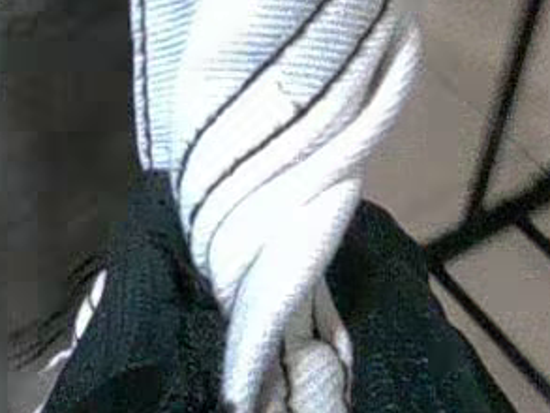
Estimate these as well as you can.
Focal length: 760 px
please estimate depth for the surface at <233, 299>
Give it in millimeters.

68 mm.

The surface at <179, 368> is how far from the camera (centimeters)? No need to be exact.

6 cm.

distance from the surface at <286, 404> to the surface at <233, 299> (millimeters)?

10 mm.

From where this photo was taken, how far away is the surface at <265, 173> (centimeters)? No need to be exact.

7 cm.

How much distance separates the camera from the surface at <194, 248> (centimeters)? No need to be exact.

7 cm.

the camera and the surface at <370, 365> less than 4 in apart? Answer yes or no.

Yes.

